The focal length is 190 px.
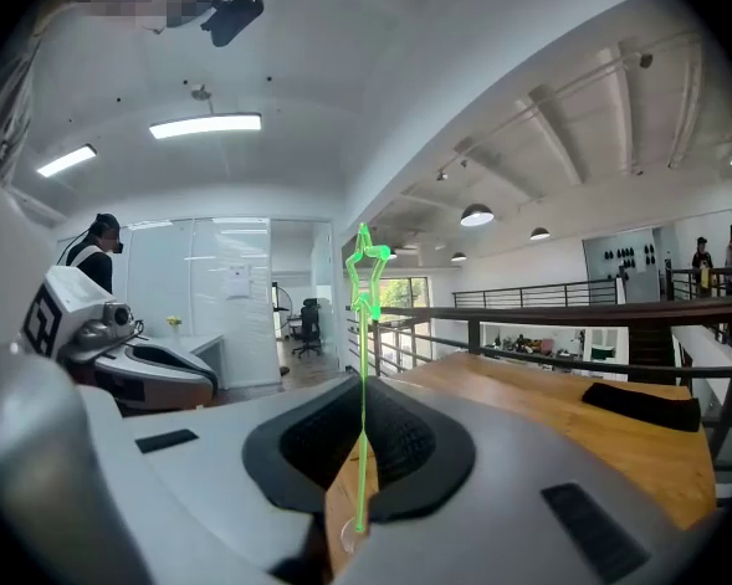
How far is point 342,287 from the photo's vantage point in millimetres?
2727

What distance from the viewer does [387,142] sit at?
60.25 inches

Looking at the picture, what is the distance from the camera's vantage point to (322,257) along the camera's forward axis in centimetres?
300.4

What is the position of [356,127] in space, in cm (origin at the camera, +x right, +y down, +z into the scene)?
(-13.9, -229.5, 209.7)

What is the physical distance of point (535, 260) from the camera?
4650 millimetres

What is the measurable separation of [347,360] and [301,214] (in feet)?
7.471

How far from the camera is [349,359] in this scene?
272.1 centimetres

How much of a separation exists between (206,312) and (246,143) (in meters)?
2.518

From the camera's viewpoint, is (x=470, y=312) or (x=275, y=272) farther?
(x=275, y=272)

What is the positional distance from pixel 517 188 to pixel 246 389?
6.861m

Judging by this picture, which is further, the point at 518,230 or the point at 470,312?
the point at 518,230

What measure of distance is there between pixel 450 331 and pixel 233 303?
7428 millimetres

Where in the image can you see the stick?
(364, 349)

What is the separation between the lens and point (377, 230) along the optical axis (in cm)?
556.8

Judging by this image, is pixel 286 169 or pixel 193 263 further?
pixel 286 169

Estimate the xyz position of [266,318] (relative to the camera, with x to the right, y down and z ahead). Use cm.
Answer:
(-134.2, 35.5, 235.3)

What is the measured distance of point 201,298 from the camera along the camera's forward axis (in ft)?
6.623

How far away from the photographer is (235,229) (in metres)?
2.205
